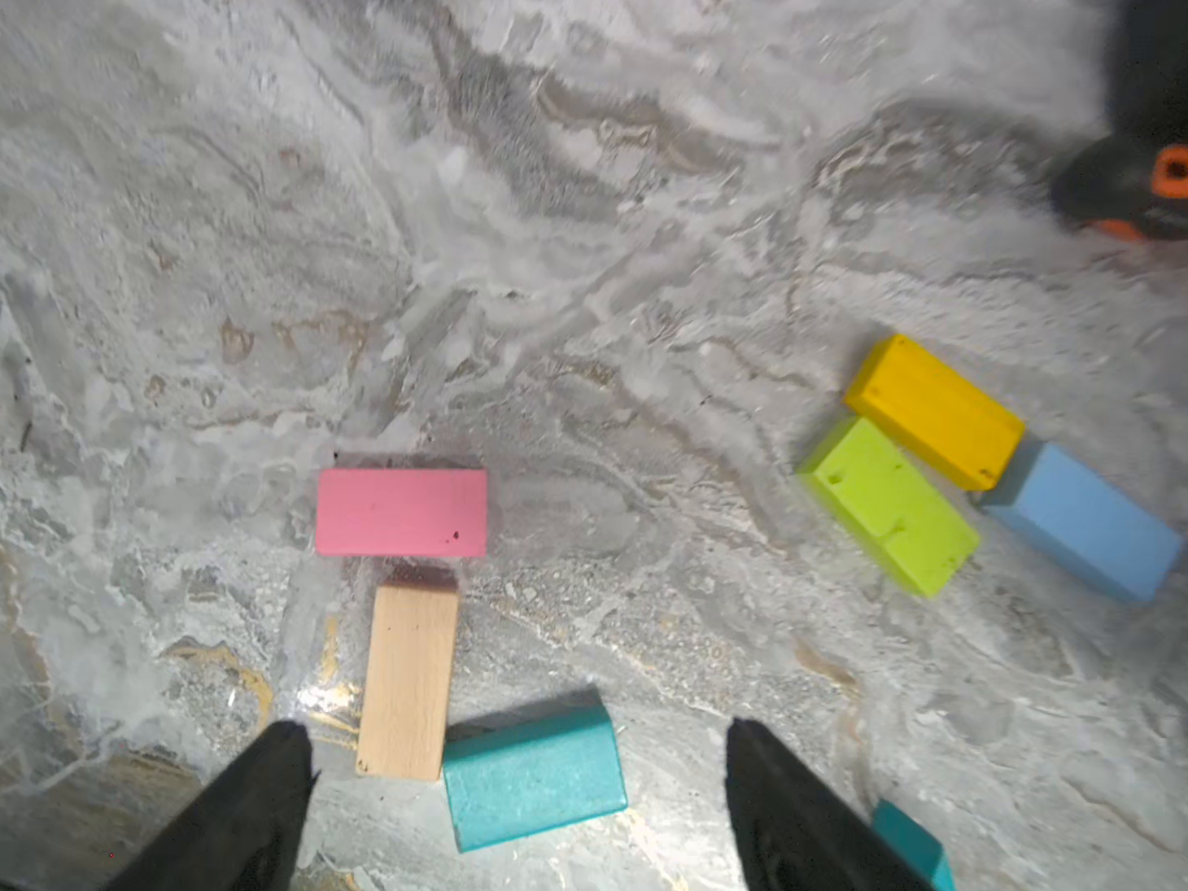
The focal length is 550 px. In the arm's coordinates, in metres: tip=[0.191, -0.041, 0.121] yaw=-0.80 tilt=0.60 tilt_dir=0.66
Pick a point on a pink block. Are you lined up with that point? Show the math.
Pink block: at (402, 513)
Going straight down, the gripper lands at: (496, 625)
Offset right in the image ≈ -0.035 m
Offset up in the image ≈ 0.041 m
Image right, in the arm's axes = (cos(yaw), sin(yaw)) = (cos(-0.80), sin(-0.80)) = (0.697, -0.717)
Image up, in the arm's axes = (-sin(yaw), cos(yaw)) = (0.717, 0.697)
Move = offset right · image right + offset up · image up = -0.035 · (0.697, -0.717) + 0.041 · (0.717, 0.697) = (0.005, 0.054) m
Target = tip + move = (0.191, -0.041) + (0.005, 0.054) = (0.196, 0.013) m
Distance to move = √(0.005² + 0.054²) = 0.054 m
Lined up (within 0.02 m)? 0.054 ≥ 0.02, so no
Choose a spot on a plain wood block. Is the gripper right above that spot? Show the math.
Plain wood block: at (410, 680)
Going straight down, the gripper lands at: (496, 625)
Offset right in the image ≈ -0.031 m
Offset up in the image ≈ -0.015 m
Image right, in the arm's axes = (cos(yaw), sin(yaw)) = (cos(-0.80), sin(-0.80)) = (0.697, -0.717)
Image up, in the arm's axes = (-sin(yaw), cos(yaw)) = (0.717, 0.697)
Move = offset right · image right + offset up · image up = -0.031 · (0.697, -0.717) + (-0.015) · (0.717, 0.697) = (-0.032, 0.012) m
Target = tip + move = (0.191, -0.041) + (-0.032, 0.012) = (0.159, -0.029) m
Distance to move = √((-0.032)² + 0.012²) = 0.034 m
Lined up (within 0.02 m)? 0.034 ≥ 0.02, so no
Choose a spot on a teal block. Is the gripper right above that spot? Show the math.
Teal block: at (532, 782)
Going straight down, the gripper lands at: (496, 625)
Offset right in the image ≈ 0.013 m
Offset up in the image ≈ -0.049 m
Image right, in the arm's axes = (cos(yaw), sin(yaw)) = (cos(-0.80), sin(-0.80)) = (0.697, -0.717)
Image up, in the arm's axes = (-sin(yaw), cos(yaw)) = (0.717, 0.697)
Move = offset right · image right + offset up · image up = 0.013 · (0.697, -0.717) + (-0.049) · (0.717, 0.697) = (-0.026, -0.043) m
Target = tip + move = (0.191, -0.041) + (-0.026, -0.043) = (0.165, -0.084) m
Distance to move = √((-0.026)² + (-0.043)²) = 0.050 m
Lined up (within 0.02 m)? 0.050 ≥ 0.02, so no
